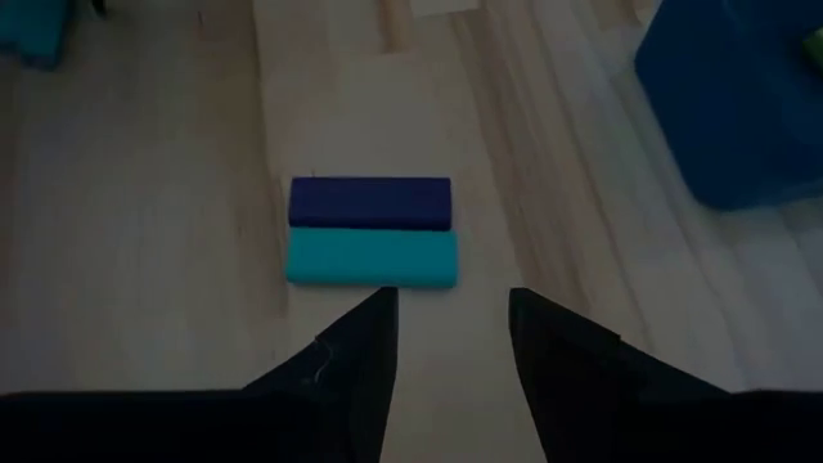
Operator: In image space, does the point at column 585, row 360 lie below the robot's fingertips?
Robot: Yes.
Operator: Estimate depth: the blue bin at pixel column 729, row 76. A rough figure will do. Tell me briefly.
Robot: About 18 centimeters.
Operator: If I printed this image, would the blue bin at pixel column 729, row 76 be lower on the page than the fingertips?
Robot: No.
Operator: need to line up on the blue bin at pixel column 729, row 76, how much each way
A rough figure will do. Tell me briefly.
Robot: About 13 centimeters right and 6 centimeters up.
